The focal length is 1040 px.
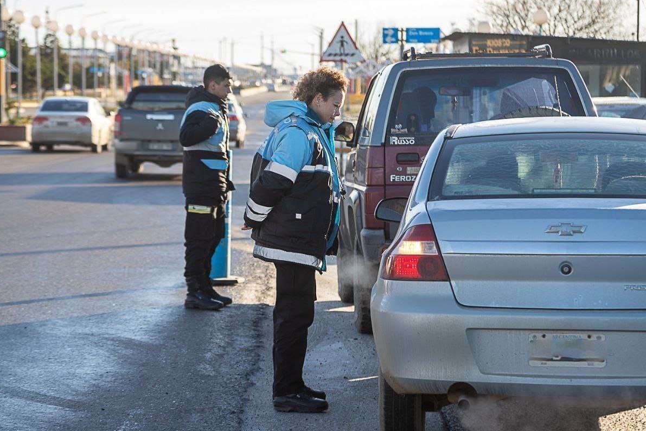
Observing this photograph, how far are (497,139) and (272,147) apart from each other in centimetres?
114

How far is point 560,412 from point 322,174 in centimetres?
172

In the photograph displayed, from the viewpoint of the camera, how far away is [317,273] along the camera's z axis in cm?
998

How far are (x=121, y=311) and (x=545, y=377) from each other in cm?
467

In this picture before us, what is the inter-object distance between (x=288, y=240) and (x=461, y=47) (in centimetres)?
2621

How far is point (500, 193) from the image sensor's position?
4.49 meters

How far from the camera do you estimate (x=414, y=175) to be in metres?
6.68

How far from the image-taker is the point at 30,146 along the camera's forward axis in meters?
32.6

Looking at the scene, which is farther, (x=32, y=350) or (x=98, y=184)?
(x=98, y=184)

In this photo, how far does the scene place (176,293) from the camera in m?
8.81

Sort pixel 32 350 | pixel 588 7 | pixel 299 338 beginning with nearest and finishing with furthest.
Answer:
pixel 299 338 < pixel 32 350 < pixel 588 7

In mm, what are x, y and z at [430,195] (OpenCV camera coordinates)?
(476, -87, 4581)

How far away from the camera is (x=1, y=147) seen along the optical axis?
33015 millimetres

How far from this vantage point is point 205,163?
7915 millimetres

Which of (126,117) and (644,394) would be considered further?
(126,117)

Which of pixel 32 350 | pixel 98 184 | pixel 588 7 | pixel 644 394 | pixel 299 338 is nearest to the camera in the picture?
pixel 644 394

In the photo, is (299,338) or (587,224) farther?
(299,338)

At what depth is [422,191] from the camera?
15.3 feet

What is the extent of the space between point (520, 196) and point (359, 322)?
9.77ft

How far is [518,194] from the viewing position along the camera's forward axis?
4.47 metres

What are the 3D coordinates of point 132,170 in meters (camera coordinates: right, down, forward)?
(-3.96, -0.93, 21.61)

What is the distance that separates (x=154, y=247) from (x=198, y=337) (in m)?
4.55

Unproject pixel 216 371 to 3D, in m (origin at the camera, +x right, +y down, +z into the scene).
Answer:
(-0.63, 0.92, 6.18)
